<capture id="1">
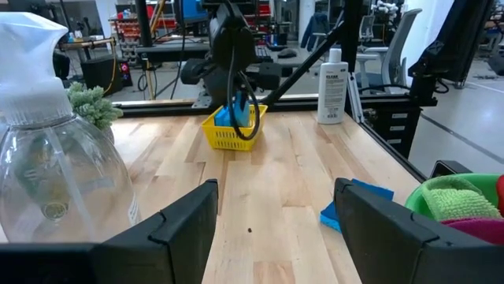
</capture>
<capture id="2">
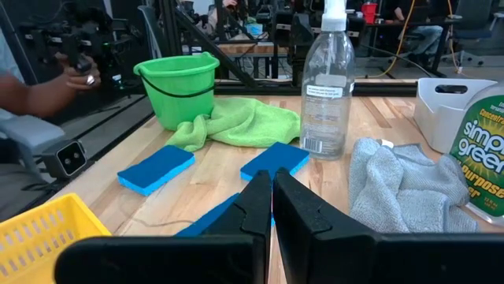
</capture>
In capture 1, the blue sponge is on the right.
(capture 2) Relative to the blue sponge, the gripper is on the right.
